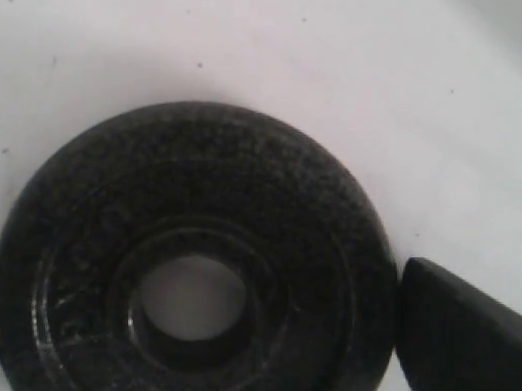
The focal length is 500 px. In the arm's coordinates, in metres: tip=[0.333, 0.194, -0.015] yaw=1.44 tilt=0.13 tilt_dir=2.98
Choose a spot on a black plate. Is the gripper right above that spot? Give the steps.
Black plate: at (191, 192)
Going straight down, the gripper lands at: (197, 294)
Error right in the image ≈ -0.002 m
Error up in the image ≈ 0.029 m
Image right, in the arm's axes = (cos(yaw), sin(yaw)) = (cos(1.44), sin(1.44)) = (0.130, 0.991)
Image up, in the arm's axes = (-sin(yaw), cos(yaw)) = (-0.991, 0.130)
Move = error right × image right + error up × image up = -0.002 × (0.130, 0.991) + 0.029 × (-0.991, 0.130) = (-0.029, 0.002) m
New position = tip + move = (0.333, 0.194) + (-0.029, 0.002) = (0.304, 0.196) m
Distance to move = √((-0.029)² + 0.002²) = 0.029 m
Lined up (within 0.02 m)? 0.029 ≥ 0.02, so no
